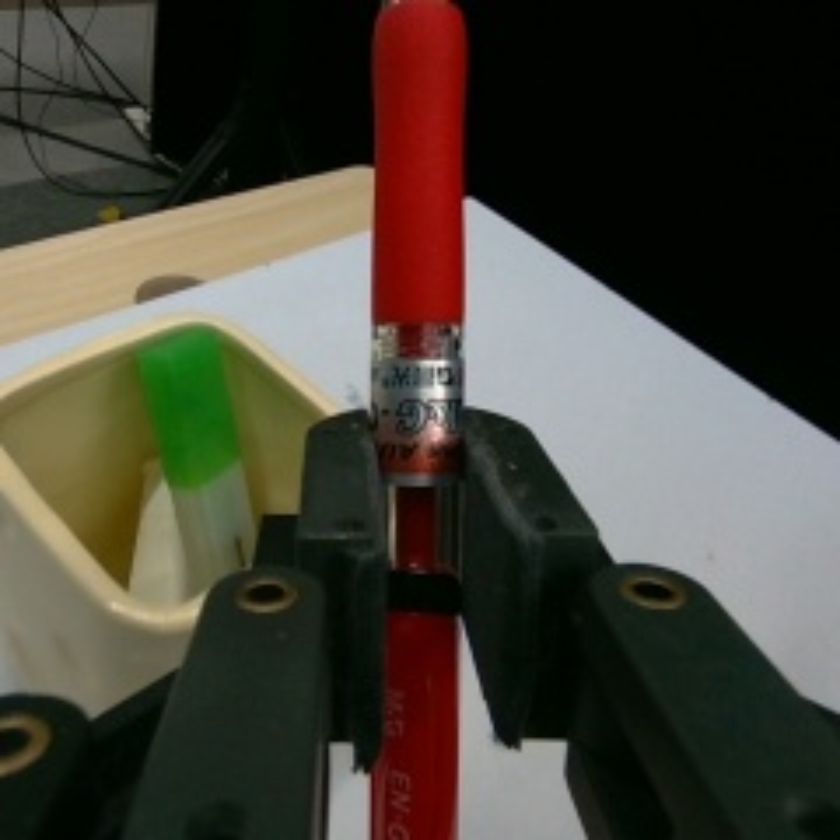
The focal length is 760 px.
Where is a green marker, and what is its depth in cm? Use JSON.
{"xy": [183, 369], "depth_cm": 20.0}
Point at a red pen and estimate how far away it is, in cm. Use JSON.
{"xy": [418, 50], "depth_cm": 10.7}
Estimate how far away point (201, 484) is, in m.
0.210
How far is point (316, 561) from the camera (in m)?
0.077
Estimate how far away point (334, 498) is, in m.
0.086
